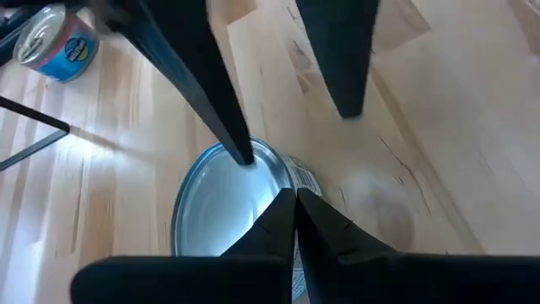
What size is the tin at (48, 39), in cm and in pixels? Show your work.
Physical span ≈ 9.1 cm
Edge pixels: (27, 24), (87, 66)
Span in pixels = √((87 − 27)² + (66 − 24)²) = 73 px
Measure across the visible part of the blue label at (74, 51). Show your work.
Physical span ≈ 6.6 cm
Edge pixels: (52, 77), (90, 35)
Span in pixels = √((90 − 52)² + (77 − 35)²) = 57 px
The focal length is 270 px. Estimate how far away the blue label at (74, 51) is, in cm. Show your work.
Distance from the camera = focal length × physical span ÷ span in pixels = 270 × 6.6 ÷ 57 = 31.3 cm
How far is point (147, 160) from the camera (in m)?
0.229
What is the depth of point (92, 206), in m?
0.237
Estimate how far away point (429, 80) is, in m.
0.157
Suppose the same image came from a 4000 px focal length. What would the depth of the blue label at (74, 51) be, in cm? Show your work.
Distance from the camera = focal length × physical span ÷ span in pixels = 4000 × 6.6 ÷ 57 = 463.2 cm
